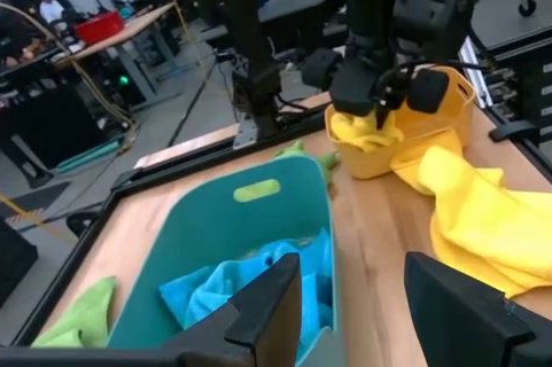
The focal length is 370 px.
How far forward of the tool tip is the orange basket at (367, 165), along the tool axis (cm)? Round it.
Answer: 43 centimetres.
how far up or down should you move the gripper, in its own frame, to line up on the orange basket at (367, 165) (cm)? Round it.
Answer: It's 7 centimetres down in the gripper's frame.
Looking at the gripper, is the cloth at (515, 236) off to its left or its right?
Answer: Hmm, right.
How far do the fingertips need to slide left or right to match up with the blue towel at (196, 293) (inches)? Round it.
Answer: Maybe 5 inches to the left.
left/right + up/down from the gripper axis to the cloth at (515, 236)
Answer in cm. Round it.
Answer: The gripper should go 18 centimetres to the right and 9 centimetres down.
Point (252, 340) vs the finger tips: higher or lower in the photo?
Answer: Point (252, 340) is lower in the photo.
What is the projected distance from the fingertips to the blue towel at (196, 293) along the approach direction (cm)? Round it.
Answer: 21 centimetres ahead.
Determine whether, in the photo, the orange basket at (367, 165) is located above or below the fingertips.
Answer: The orange basket at (367, 165) appears above the fingertips in the photo.
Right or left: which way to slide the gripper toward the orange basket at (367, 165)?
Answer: Right, I think.
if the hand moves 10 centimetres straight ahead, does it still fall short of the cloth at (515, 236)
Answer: Yes
